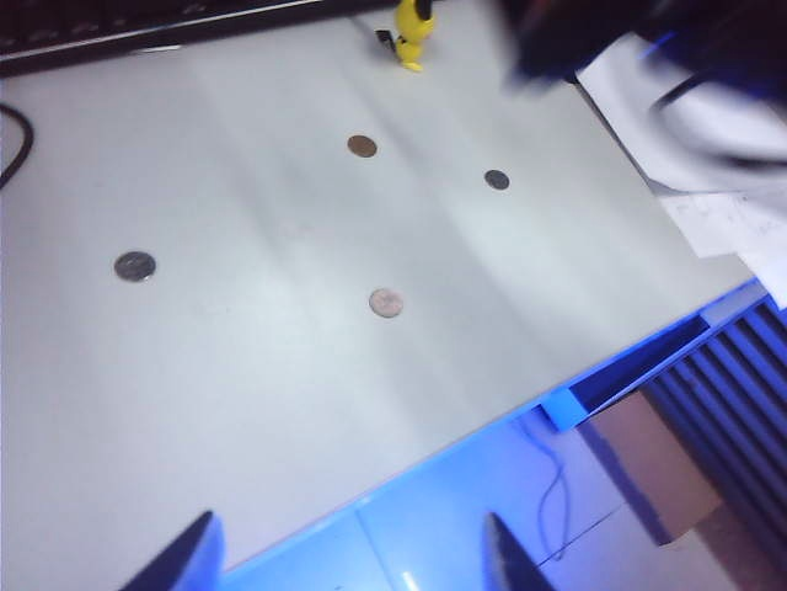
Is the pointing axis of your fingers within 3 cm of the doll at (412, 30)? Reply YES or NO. NO
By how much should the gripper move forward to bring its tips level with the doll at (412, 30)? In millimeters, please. 400 mm
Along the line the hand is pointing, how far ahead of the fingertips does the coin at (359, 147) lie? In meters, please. 0.318 m
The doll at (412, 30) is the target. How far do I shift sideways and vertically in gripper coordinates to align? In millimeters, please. 12 mm to the right / 51 mm up
